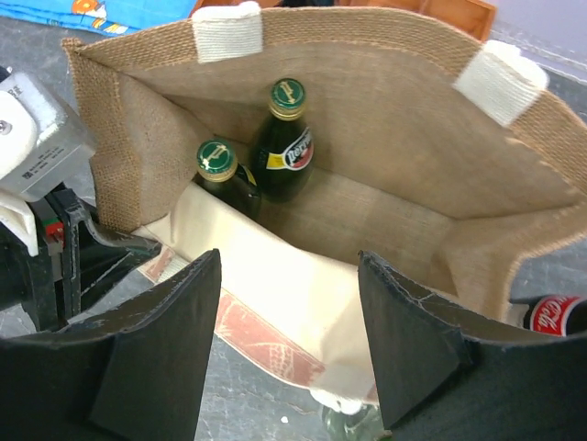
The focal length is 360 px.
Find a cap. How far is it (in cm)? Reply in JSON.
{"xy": [288, 94], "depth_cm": 25.2}
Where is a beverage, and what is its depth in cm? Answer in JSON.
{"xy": [282, 147], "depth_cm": 30.0}
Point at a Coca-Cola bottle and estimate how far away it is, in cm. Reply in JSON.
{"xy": [559, 316], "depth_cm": 28.3}
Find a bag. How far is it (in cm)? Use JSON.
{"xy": [451, 170], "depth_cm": 30.6}
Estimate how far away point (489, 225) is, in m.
0.292
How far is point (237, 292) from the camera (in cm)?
28.5
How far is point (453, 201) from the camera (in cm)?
36.1
